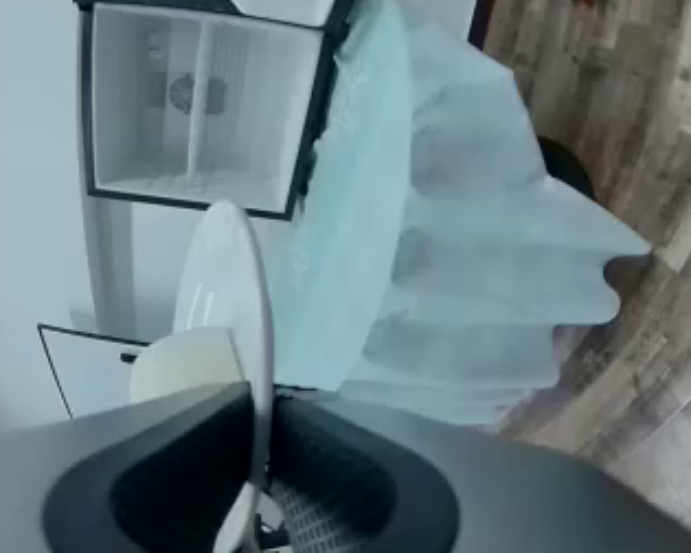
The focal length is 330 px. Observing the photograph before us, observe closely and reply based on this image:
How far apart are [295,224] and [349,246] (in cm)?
32.7

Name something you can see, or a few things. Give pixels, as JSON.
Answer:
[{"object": "white fridge", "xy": [196, 110]}, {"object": "plate", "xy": [224, 281]}]

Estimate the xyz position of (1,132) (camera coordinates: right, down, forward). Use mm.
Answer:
(-1187, -469, 685)

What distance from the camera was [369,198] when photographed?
1.335ft

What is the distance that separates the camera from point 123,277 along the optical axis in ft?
4.271

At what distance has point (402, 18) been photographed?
0.331m

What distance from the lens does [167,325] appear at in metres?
1.548

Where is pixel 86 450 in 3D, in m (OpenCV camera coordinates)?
(-0.049, 0.038, 0.052)

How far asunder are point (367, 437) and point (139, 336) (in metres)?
1.853

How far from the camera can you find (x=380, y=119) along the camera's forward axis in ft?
1.252

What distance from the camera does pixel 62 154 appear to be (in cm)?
81.5

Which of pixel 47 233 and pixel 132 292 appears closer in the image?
pixel 47 233

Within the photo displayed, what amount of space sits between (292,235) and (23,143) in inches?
41.04

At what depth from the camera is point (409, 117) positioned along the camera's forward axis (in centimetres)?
32.3

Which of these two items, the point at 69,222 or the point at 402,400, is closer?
the point at 402,400

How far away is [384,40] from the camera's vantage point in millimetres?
362

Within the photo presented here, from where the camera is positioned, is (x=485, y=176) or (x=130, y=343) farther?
(x=130, y=343)

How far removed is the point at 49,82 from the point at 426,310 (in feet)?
4.038
